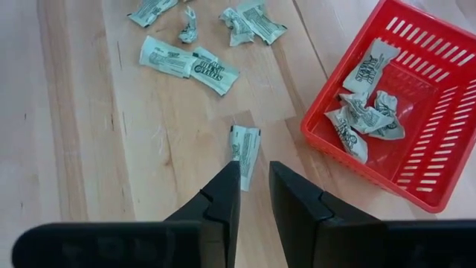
How far ahead of the fingertips is the flat packet seen at (244, 152), measured along the gripper's pointing direction, in centimeters? Round it. Don't use digits. -> twelve centimetres
